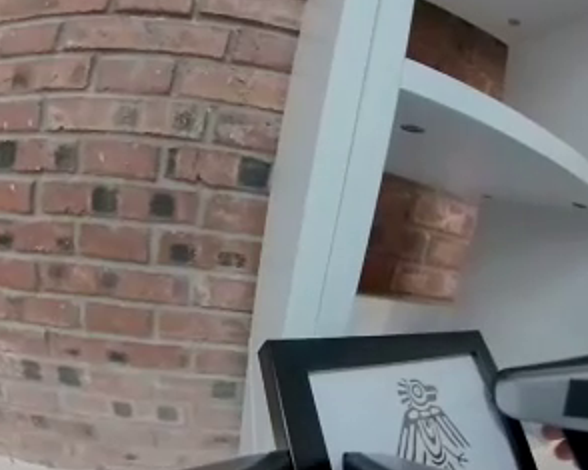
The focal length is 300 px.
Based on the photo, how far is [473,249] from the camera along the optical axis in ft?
1.267

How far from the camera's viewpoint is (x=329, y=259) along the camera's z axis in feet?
0.440

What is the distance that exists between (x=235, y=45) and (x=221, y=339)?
1.406ft

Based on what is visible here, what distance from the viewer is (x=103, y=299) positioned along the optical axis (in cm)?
41.1

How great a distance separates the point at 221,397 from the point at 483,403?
1.485 ft

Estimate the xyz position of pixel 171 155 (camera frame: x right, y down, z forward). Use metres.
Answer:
(-0.166, -0.113, 0.406)

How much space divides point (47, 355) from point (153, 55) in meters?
0.487

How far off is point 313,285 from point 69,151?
43.0cm

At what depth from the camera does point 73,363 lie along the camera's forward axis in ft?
1.350

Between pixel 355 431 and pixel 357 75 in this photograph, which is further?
pixel 357 75

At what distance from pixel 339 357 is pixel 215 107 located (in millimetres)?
387

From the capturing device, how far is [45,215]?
382 millimetres

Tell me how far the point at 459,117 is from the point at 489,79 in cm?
46.7

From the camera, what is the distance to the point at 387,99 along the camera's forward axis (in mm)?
128

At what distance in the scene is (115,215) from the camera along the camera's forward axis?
40.2 cm

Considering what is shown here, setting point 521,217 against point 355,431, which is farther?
point 521,217

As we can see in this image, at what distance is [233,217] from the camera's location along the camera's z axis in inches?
16.92

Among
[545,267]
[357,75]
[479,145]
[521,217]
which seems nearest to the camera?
[357,75]

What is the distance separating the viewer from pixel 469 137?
16.3cm

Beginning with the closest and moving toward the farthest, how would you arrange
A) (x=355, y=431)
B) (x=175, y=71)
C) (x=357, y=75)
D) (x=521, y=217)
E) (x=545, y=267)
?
(x=355, y=431) → (x=357, y=75) → (x=545, y=267) → (x=521, y=217) → (x=175, y=71)

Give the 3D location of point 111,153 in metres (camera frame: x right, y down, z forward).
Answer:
(-0.249, -0.120, 0.391)

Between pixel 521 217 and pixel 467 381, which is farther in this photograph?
pixel 521 217

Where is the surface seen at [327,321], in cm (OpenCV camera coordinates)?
(1.6, 4.0, 13.8)
